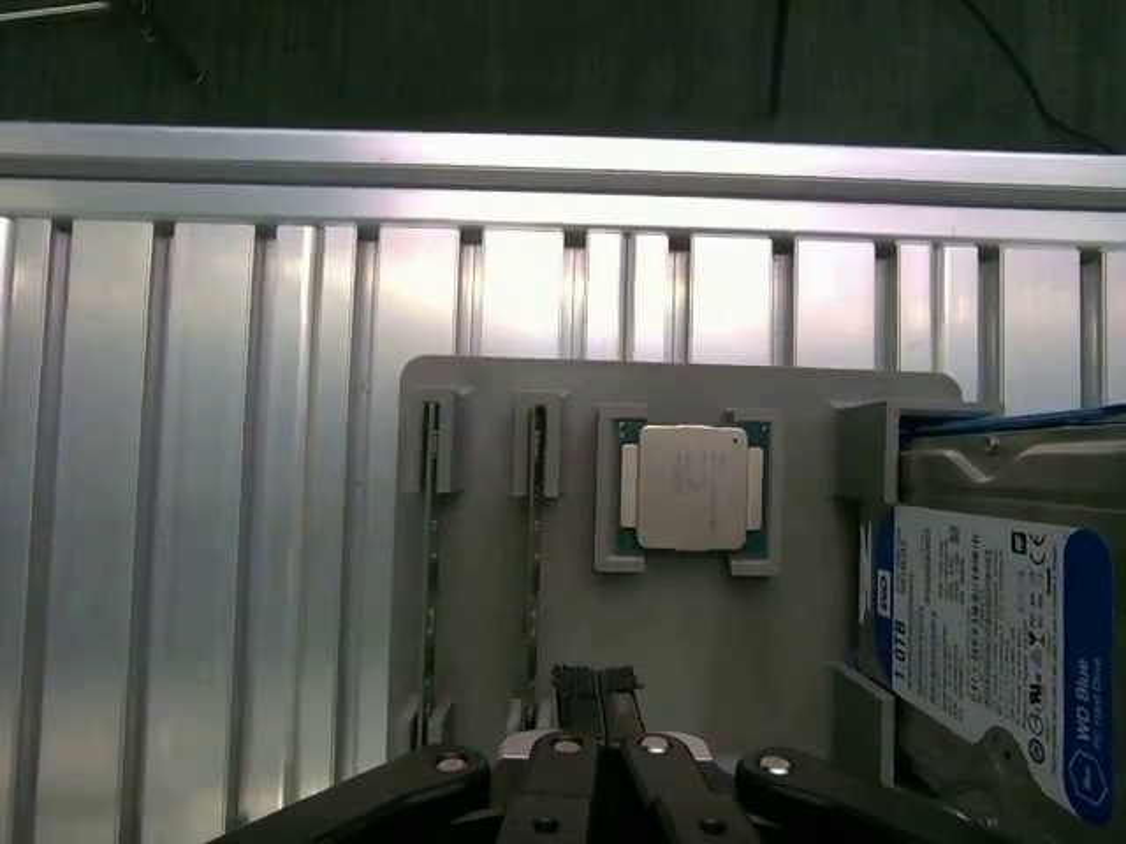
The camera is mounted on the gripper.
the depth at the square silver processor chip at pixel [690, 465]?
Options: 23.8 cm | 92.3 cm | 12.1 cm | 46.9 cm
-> 23.8 cm
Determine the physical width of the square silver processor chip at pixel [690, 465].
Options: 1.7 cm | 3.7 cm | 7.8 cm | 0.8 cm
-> 3.7 cm
